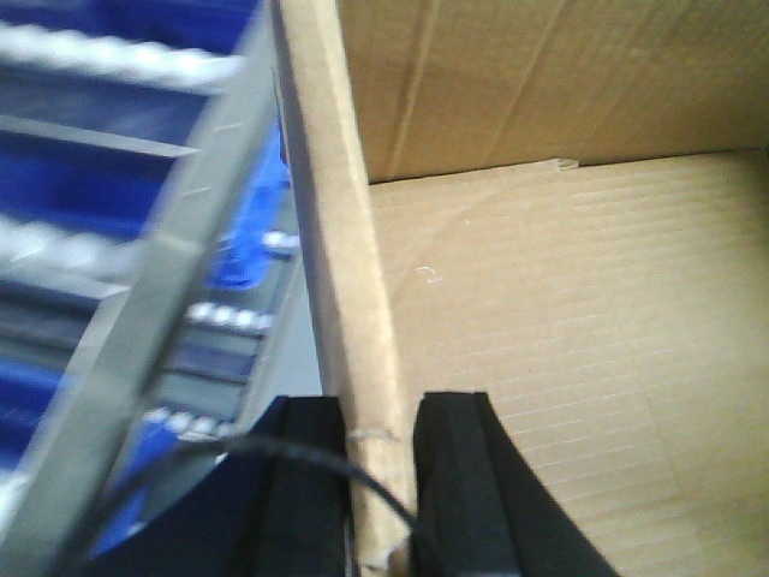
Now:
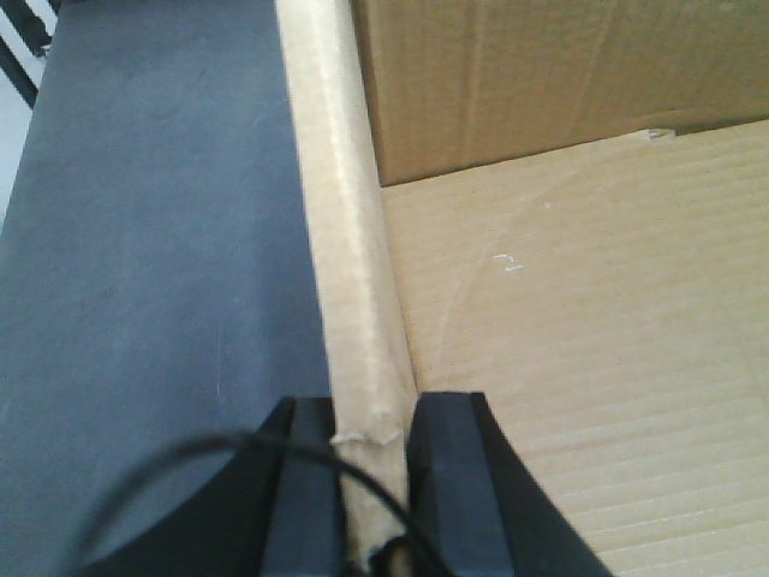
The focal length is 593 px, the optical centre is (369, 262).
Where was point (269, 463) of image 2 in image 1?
on the gripper
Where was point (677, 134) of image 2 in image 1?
[580, 165]
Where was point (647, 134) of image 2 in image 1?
[556, 162]
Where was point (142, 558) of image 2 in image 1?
on the gripper
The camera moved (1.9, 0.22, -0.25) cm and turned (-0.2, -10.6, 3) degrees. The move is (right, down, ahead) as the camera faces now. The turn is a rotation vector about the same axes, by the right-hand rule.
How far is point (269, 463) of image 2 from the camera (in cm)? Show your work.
In image 1: it moves with the camera, so can't triangulate
Estimated depth: about 8.4 cm
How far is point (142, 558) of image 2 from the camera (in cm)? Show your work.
In image 1: it moves with the camera, so can't triangulate
Estimated depth: about 6.4 cm
